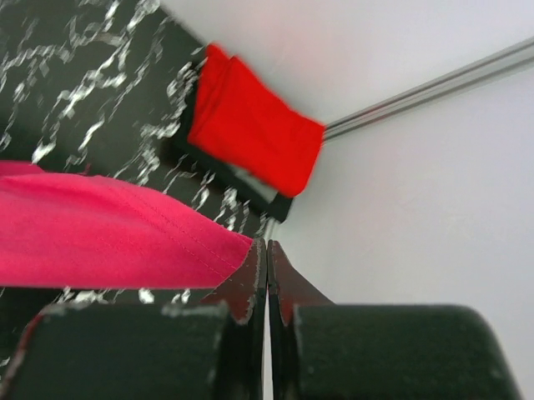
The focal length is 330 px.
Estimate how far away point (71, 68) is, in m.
0.458
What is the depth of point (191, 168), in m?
0.563
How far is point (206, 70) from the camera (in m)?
0.571
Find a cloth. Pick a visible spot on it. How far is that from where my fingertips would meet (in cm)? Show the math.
Where the fingertips would meet: pixel (266, 246), depth ≈ 14.9 cm
Cloth: pixel (245, 127), depth ≈ 54.5 cm
Ahead = object depth - fingertip depth = 54.5 - 14.9 = 39.6 cm
Right of the fingertips ≈ -3.9 cm
Down from the fingertips ≈ -14.7 cm
Straight-line distance = √(ahead² + right² + down²) = √(39.6² + (-3.9)² + (-14.7)²) = 42.4 cm
